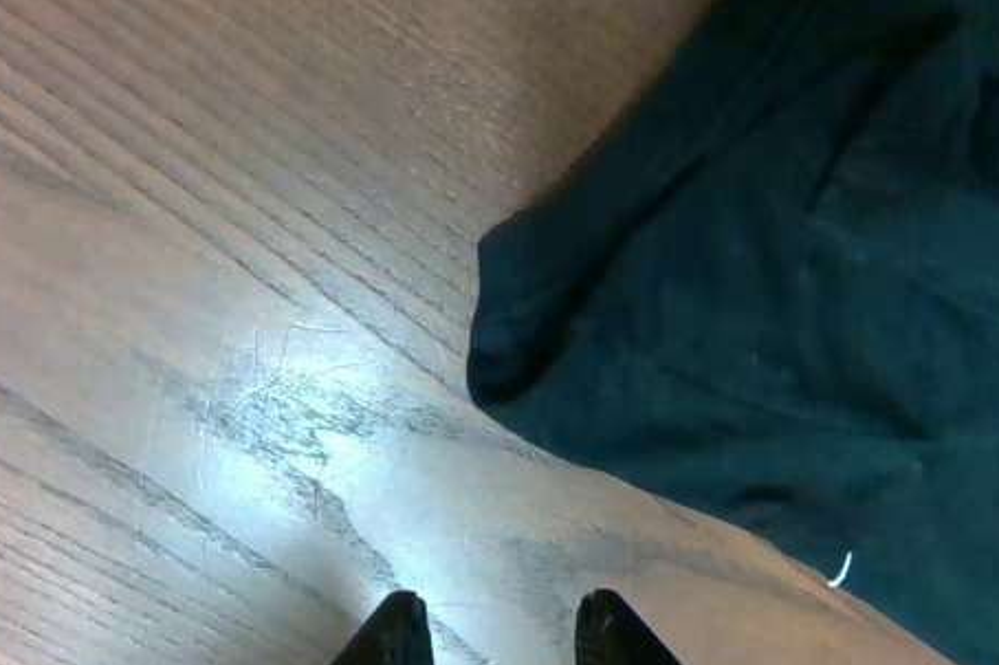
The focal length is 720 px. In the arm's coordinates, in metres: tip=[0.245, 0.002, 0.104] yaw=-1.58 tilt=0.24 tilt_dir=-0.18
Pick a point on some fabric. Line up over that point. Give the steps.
Fabric: at (839, 315)
Where the gripper would land: (484, 405)
Offset right in the picture ≈ 0.101 m
Offset up in the picture ≈ 0.028 m
Picture right, in the arm's axes = (cos(yaw), sin(yaw)) = (cos(-1.58), sin(-1.58)) = (-0.009, -1.000)
Picture up, in the arm's axes = (-sin(yaw), cos(yaw)) = (1.000, -0.009)
Move = offset right × picture right + offset up × picture up = 0.101 × (-0.009, -1.000) + 0.028 × (1.000, -0.009) = (0.027, -0.101) m
Goal = tip + move = (0.245, 0.002) + (0.027, -0.101) = (0.272, -0.099) m
Distance to move = √(0.027² + (-0.101)²) = 0.105 m
Already lined up (within 0.02 m)? 0.105 ≥ 0.02, so no
